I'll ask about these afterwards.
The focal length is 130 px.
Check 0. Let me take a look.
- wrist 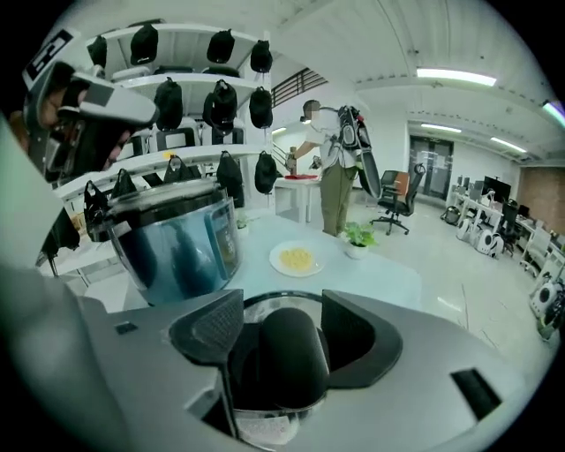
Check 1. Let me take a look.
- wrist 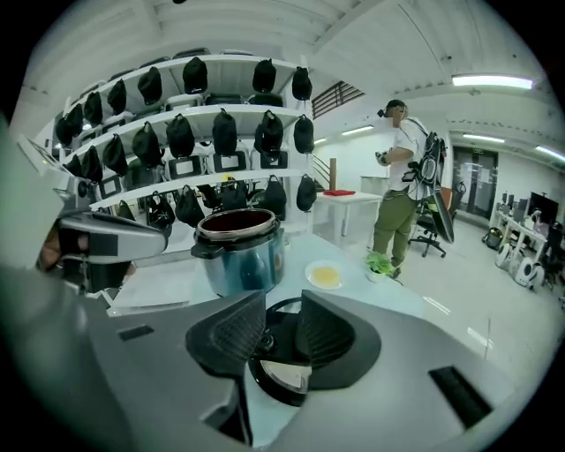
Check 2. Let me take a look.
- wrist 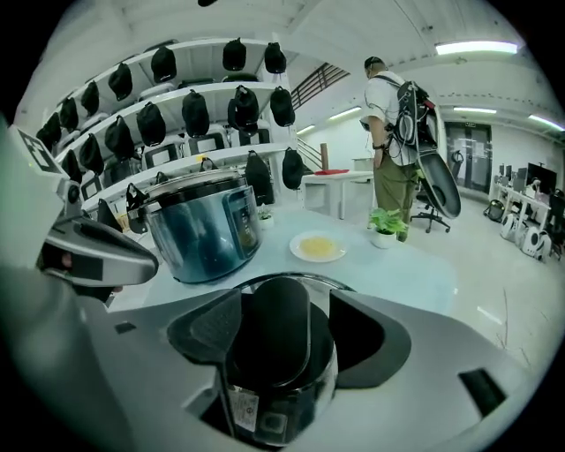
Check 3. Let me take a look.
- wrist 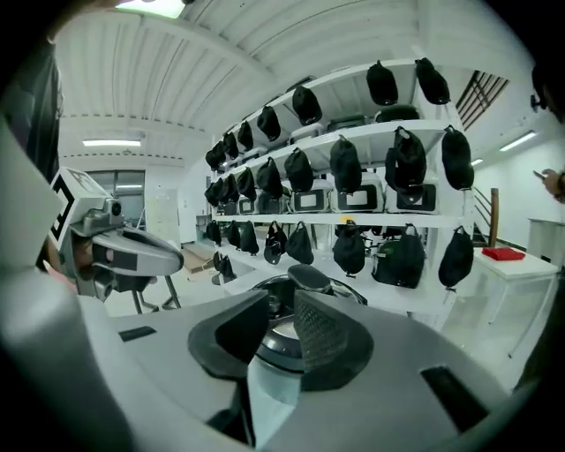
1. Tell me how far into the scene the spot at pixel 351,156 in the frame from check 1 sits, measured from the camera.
The distance between the lens and the spot at pixel 351,156 in the frame from check 1 is 3.826 meters.
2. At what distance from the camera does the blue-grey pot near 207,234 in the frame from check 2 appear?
Looking through the camera, the blue-grey pot near 207,234 in the frame from check 2 is about 0.208 meters away.
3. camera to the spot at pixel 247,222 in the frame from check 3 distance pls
The camera sees the spot at pixel 247,222 in the frame from check 3 at a depth of 1.014 meters.
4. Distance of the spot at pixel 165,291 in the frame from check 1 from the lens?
From the lens, the spot at pixel 165,291 in the frame from check 1 is about 0.867 meters away.
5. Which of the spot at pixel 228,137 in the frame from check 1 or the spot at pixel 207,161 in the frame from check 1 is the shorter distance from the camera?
For the spot at pixel 228,137 in the frame from check 1 versus the spot at pixel 207,161 in the frame from check 1, closer to the camera is the spot at pixel 228,137 in the frame from check 1.
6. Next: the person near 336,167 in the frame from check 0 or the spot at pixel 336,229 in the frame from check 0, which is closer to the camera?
Looking at the person near 336,167 in the frame from check 0 and the spot at pixel 336,229 in the frame from check 0, what sits nearer the lens is the person near 336,167 in the frame from check 0.
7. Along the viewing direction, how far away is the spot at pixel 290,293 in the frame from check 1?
Measured from the camera, the spot at pixel 290,293 in the frame from check 1 is 0.368 meters away.
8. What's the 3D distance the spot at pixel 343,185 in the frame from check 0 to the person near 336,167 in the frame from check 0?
The estimated distance from the person near 336,167 in the frame from check 0 to the spot at pixel 343,185 in the frame from check 0 is 0.185 meters.
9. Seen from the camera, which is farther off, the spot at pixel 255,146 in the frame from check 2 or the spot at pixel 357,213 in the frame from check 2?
For the spot at pixel 255,146 in the frame from check 2 versus the spot at pixel 357,213 in the frame from check 2, the deeper object is the spot at pixel 357,213 in the frame from check 2.
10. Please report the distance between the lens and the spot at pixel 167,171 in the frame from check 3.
In camera coordinates, the spot at pixel 167,171 in the frame from check 3 has a depth of 3.083 meters.
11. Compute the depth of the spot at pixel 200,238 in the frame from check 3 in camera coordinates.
The spot at pixel 200,238 in the frame from check 3 is at a depth of 3.890 meters.
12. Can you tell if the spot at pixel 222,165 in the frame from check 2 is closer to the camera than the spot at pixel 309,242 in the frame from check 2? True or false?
False.
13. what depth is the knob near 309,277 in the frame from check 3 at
The image puts the knob near 309,277 in the frame from check 3 at a depth of 0.220 meters.
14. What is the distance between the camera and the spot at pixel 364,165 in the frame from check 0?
The spot at pixel 364,165 in the frame from check 0 sits 0.946 meters from the camera.
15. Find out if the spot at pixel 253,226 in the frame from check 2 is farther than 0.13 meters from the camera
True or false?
True.
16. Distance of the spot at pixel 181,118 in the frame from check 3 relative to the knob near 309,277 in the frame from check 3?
The segment joining the knob near 309,277 in the frame from check 3 and the spot at pixel 181,118 in the frame from check 3 has a length of 3.190 meters.
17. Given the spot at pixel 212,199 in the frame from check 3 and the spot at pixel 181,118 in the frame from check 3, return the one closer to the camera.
Of the two, the spot at pixel 212,199 in the frame from check 3 and the spot at pixel 181,118 in the frame from check 3, the one nearest the camera is the spot at pixel 212,199 in the frame from check 3.
